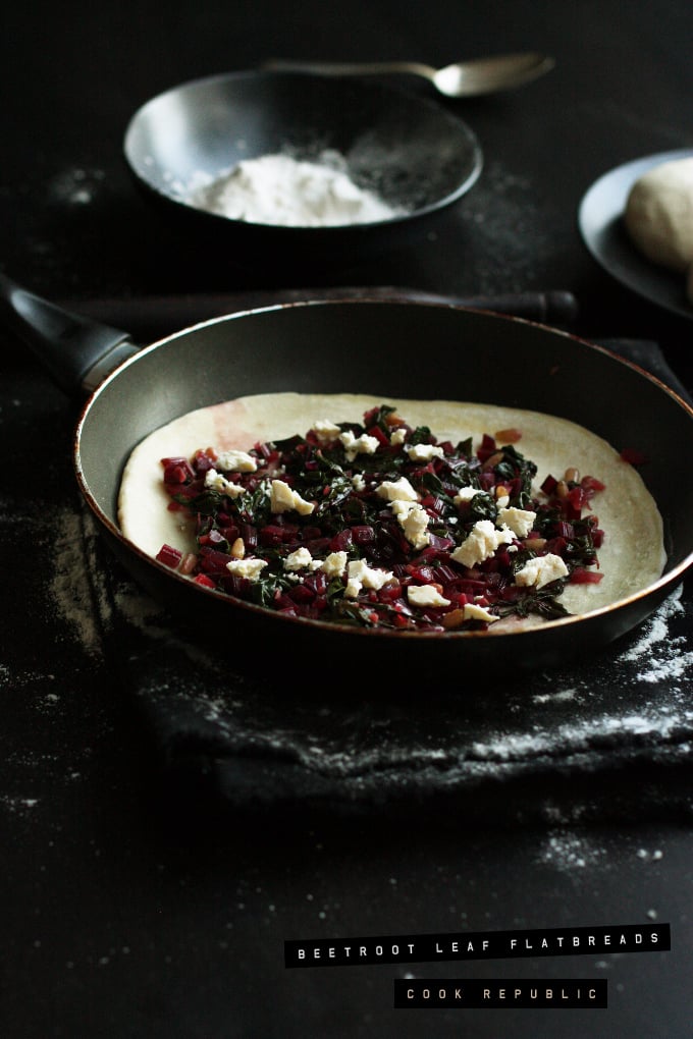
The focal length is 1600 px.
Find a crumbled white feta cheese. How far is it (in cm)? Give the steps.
Pixel: (481, 543)
Edge pixels: (456, 560), (507, 527)
Apparent size = √((507 - 456)² + (560 - 527)²) = 61 px
Actual size ≈ 2.2 cm
Distance = focal length · actual size / apparent size = 1600 · 2.2 / 61 = 57.7 cm
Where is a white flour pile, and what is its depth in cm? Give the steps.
Pixel: (291, 194)
Edge pixels: (195, 189), (401, 210)
Apparent size = √((401 - 195)² + (210 - 189)²) = 207 px
Actual size ≈ 10.1 cm
Distance = focal length · actual size / apparent size = 1600 · 10.1 / 207 = 78.1 cm
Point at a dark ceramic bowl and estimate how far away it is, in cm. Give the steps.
Pixel: (303, 127)
Edge pixels: (124, 147), (480, 165)
Apparent size = √((480 - 124)² + (165 - 147)²) = 356 px
Actual size ≈ 18.6 cm
Distance = focal length · actual size / apparent size = 1600 · 18.6 / 356 = 83.6 cm
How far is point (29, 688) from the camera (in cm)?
55.5
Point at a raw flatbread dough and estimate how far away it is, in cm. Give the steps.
Pixel: (446, 422)
Edge pixels: (144, 443), (654, 505)
Apparent size = √((654 - 144)² + (505 - 443)²) = 514 px
Actual size ≈ 20.2 cm
Distance = focal length · actual size / apparent size = 1600 · 20.2 / 514 = 62.9 cm
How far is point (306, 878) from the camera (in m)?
0.512
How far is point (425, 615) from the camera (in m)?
0.553
